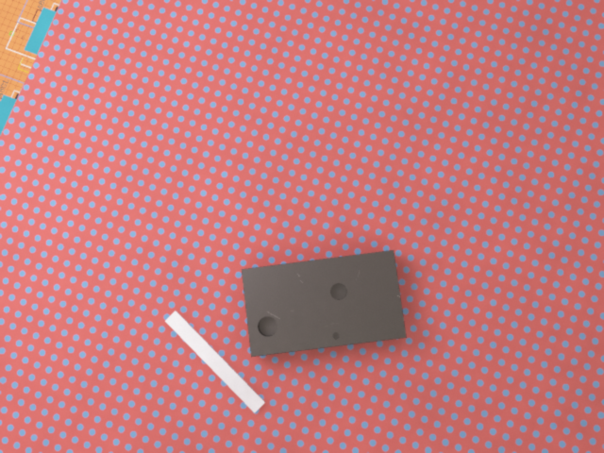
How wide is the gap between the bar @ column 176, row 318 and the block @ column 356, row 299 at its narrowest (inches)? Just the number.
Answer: 0.9
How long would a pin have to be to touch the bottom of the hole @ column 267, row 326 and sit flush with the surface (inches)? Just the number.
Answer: 0.4
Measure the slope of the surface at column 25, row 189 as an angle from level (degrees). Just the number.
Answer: 0
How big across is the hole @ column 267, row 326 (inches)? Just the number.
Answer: 0.7
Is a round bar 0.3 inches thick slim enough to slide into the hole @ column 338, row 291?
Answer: yes
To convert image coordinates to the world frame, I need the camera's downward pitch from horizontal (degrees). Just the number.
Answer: 83
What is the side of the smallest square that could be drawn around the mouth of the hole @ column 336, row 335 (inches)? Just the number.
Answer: 0.2
